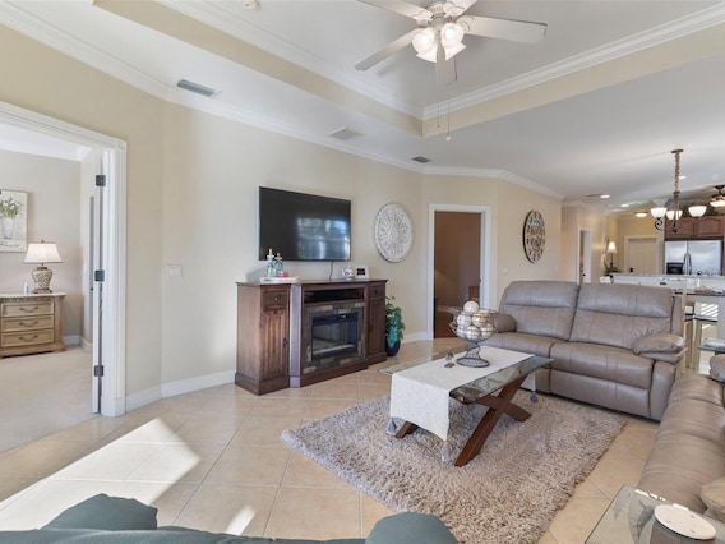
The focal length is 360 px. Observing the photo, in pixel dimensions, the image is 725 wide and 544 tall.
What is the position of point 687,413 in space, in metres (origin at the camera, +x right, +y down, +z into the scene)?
(1.64, 0.71, 1.92)

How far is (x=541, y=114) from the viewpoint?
3.69 metres

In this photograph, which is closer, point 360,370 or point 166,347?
point 166,347

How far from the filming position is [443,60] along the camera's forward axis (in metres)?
2.49

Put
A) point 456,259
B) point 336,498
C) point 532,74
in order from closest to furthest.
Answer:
point 336,498, point 532,74, point 456,259

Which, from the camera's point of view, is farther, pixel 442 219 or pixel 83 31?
pixel 442 219

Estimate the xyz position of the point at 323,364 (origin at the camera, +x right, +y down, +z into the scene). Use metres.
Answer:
(-0.41, 0.96, 3.74)

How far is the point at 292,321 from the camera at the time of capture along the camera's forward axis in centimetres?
349

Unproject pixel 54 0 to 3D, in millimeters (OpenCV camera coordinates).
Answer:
(-1827, -1606, 2049)

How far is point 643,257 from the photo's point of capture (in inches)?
425

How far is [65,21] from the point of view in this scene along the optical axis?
7.26ft

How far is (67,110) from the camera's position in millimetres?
2397

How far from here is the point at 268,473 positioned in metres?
2.06

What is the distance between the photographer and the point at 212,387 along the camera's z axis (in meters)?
3.41

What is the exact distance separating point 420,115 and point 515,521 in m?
3.96

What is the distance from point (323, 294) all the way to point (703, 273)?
29.3ft

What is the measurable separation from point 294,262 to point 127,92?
7.10 ft

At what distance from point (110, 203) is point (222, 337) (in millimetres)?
1536

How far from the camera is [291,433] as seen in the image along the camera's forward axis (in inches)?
97.7

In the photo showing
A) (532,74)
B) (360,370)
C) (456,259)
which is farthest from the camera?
(456,259)

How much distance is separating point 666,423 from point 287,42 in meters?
3.51

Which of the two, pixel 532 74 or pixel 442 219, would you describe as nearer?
pixel 532 74

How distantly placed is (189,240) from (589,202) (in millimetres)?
9083
